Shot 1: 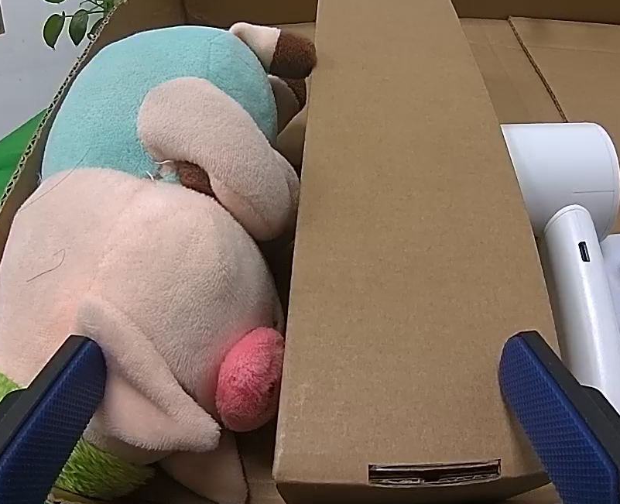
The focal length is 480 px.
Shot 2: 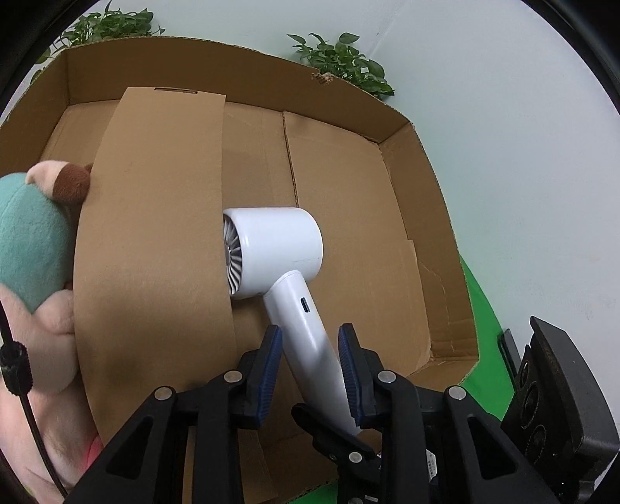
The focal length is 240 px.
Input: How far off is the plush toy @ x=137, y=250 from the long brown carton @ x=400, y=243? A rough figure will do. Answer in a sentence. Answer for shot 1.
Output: Between the long brown carton @ x=400, y=243 and the plush toy @ x=137, y=250, the distance is 8 cm.
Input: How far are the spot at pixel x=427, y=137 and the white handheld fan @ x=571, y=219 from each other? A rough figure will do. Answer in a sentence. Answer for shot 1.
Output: A straight line from the spot at pixel x=427, y=137 to the white handheld fan @ x=571, y=219 would be 7 cm long.
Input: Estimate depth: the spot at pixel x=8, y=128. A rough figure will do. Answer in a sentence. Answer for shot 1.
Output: The estimated depth of the spot at pixel x=8, y=128 from the camera is 123 cm.
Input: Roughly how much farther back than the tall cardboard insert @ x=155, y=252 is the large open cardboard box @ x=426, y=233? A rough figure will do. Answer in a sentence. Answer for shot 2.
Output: The distance from the camera to the large open cardboard box @ x=426, y=233 exceeds that to the tall cardboard insert @ x=155, y=252 by 20 cm.
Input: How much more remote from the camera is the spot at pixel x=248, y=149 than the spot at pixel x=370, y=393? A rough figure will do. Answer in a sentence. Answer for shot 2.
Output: The depth gap between the spot at pixel x=370, y=393 and the farther spot at pixel x=248, y=149 is 13 cm.
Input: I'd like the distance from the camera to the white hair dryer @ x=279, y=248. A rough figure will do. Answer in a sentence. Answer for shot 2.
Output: The distance from the camera to the white hair dryer @ x=279, y=248 comes out to 13 cm.
